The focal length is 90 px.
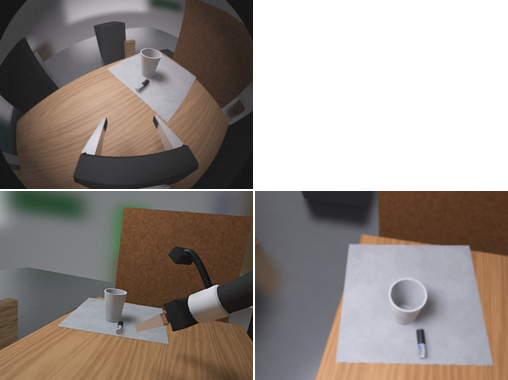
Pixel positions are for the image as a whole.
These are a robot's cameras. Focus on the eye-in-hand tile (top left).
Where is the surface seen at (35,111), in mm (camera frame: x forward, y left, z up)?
(268, 495, -96)

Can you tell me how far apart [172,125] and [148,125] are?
0.276ft

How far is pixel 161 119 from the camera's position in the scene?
25.1 cm

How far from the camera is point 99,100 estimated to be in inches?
11.85

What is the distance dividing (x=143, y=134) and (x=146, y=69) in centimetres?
23.1

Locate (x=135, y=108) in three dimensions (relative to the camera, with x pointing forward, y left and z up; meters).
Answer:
(0.277, -0.031, -0.047)

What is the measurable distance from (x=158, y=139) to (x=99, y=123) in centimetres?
19.0

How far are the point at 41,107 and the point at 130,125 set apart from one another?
0.465 meters

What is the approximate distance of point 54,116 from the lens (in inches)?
10.36

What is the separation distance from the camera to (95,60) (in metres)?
2.051

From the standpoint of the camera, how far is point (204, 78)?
0.484 m

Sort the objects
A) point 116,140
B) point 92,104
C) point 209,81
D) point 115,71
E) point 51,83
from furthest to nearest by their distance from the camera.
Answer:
1. point 51,83
2. point 209,81
3. point 115,71
4. point 92,104
5. point 116,140

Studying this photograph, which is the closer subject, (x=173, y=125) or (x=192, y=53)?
(x=173, y=125)

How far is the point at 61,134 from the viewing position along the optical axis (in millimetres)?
223

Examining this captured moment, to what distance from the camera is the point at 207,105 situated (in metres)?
0.261

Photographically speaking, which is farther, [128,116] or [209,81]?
[209,81]

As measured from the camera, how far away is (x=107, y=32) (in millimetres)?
1231
